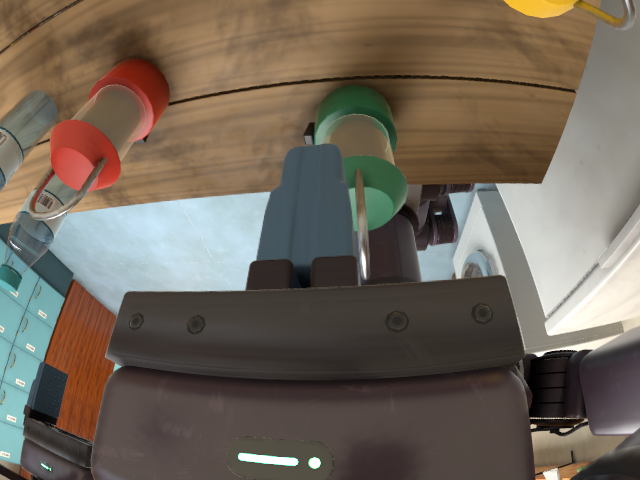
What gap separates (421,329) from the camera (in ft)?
0.197

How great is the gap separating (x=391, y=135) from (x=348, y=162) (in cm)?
9.0

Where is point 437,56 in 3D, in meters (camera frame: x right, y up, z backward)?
(0.112, 0.175, -0.266)

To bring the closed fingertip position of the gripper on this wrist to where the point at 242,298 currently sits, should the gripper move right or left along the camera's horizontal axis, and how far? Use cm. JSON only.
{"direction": "left", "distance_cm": 1.7}

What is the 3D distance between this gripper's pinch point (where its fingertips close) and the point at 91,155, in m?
0.198

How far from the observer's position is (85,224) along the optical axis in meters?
1.810

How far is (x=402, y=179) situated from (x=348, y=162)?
0.044 meters

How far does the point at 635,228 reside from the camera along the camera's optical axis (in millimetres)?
450

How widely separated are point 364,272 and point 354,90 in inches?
7.07

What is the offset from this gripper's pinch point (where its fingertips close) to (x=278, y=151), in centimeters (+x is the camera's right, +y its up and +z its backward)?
(-4.8, 7.9, -23.8)

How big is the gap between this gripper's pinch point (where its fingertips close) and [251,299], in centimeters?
7.1

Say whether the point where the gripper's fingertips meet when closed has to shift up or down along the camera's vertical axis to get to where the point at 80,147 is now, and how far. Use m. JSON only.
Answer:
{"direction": "up", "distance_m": 0.048}

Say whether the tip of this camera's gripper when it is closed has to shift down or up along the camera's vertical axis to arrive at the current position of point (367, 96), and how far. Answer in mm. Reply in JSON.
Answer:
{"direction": "up", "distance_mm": 111}

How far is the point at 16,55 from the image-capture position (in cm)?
22.9

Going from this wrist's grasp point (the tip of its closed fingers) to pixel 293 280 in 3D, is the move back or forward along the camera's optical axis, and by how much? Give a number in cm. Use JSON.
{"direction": "back", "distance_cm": 4.7}

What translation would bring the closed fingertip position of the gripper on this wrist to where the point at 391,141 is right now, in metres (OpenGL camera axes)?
(0.068, 0.071, -0.170)

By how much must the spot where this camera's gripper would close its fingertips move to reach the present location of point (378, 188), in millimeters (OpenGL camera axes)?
(41, 14, -99)

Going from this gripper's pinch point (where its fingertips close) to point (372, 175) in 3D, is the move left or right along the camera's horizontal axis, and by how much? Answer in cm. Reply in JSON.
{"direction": "right", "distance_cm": 3.7}

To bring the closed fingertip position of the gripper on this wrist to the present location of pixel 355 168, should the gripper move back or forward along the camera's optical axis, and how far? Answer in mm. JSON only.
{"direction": "forward", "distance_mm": 99}

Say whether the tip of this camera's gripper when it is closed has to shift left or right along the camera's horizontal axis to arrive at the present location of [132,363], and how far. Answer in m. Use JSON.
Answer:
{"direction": "left", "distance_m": 0.044}
